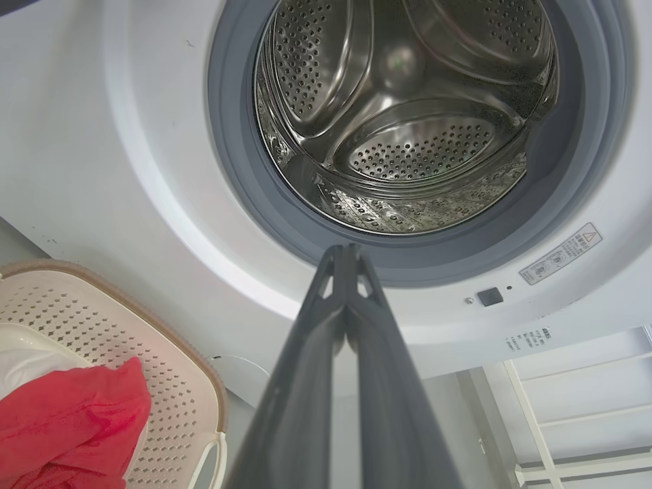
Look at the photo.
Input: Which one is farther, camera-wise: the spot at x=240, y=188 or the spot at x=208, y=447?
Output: The spot at x=208, y=447
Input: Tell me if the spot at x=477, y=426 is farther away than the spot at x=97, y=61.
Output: Yes
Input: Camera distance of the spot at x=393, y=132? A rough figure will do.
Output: Around 67 centimetres
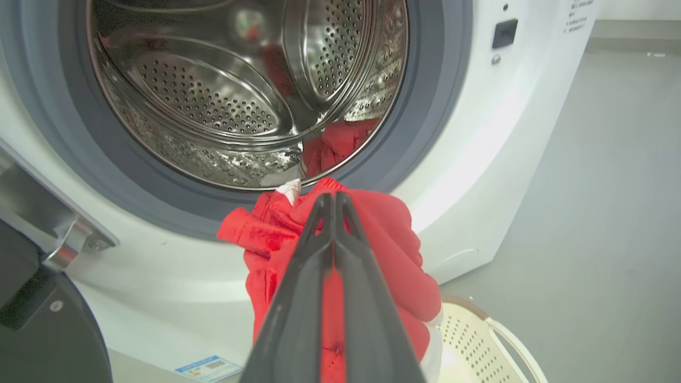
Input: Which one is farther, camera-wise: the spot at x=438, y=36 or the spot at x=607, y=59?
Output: The spot at x=607, y=59
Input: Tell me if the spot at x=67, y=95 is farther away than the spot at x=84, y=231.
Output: No
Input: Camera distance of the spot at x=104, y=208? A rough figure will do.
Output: Around 22 centimetres
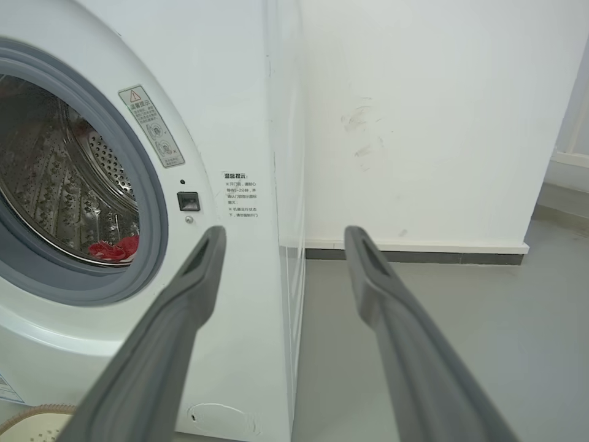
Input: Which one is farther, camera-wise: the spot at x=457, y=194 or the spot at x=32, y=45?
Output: The spot at x=457, y=194
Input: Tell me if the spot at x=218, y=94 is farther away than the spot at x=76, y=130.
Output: No
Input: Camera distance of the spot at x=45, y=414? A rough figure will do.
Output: Around 45 centimetres
